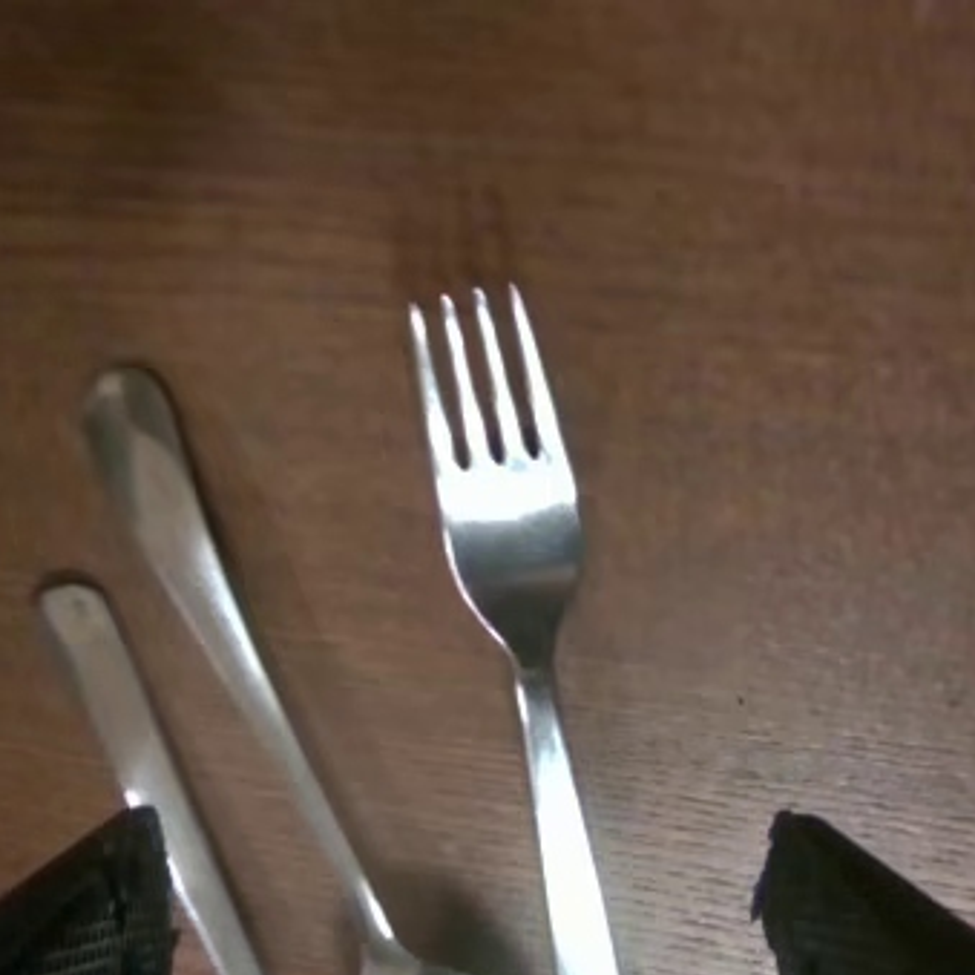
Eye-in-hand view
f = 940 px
Question: Using screen coordinates where y increases downward, is the dy needed to move a cursor from the spoon at column 136, row 470 to the metal handle at column 79, row 619 negative or positive? Answer in JSON.
Answer: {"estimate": "positive"}

Question: Was the camera aimed too far right to have the metal handle at column 79, row 619 centred? Answer in JSON.
Answer: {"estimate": "yes"}

Question: Would pushing the spoon at column 136, row 470 to the right, as seen from the camera, move it toward the fork at column 507, row 478? Answer in JSON.
Answer: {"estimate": "yes"}

Question: Hand placement for shoving the spoon at column 136, row 470 toward the gripper: left or right side of it, from the camera's view? Answer in JSON.
Answer: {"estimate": "left"}

